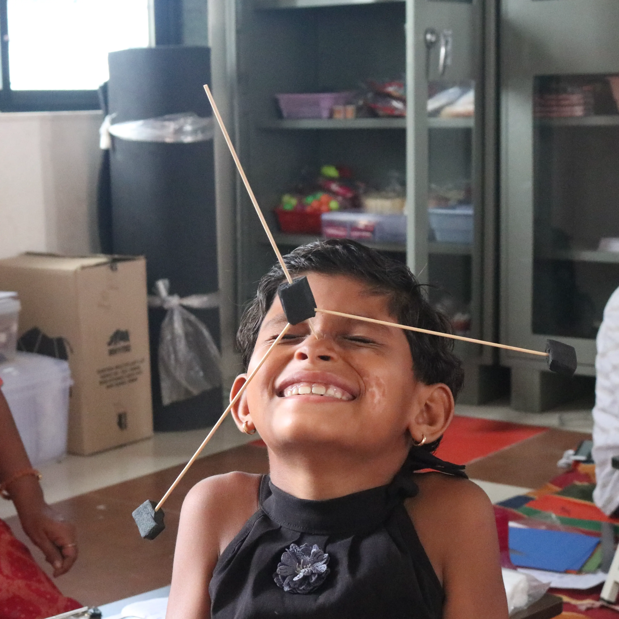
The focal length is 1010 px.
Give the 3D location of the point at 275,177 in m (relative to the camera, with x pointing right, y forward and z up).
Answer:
(-0.14, 4.17, 0.55)

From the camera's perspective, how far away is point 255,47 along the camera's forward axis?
157 inches

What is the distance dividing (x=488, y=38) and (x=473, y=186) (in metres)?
0.50

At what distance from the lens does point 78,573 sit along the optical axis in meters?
2.21

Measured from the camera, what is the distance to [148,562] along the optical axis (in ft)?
7.41

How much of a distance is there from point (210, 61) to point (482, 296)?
4.23ft

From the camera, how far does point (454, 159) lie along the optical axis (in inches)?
138

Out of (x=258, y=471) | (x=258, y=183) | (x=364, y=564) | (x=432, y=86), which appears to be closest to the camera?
(x=364, y=564)

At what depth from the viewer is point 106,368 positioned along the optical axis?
311 cm

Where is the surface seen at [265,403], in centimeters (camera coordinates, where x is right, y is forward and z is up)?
(-4, 91, -8)

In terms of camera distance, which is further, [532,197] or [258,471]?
[532,197]

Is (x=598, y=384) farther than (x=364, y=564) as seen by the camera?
Yes

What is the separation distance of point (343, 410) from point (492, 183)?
9.12ft

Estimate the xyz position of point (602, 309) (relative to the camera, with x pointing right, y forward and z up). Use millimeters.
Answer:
(1015, 3492, -1)

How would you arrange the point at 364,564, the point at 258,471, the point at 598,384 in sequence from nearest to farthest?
the point at 364,564 → the point at 598,384 → the point at 258,471

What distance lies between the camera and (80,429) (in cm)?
307

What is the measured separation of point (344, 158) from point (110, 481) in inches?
82.6

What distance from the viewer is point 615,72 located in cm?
329

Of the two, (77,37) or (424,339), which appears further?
(77,37)

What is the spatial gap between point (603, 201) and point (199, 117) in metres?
1.40

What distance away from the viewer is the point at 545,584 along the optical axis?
1.21 metres

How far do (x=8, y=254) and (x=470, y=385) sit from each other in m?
1.66

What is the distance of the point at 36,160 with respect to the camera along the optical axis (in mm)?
3352
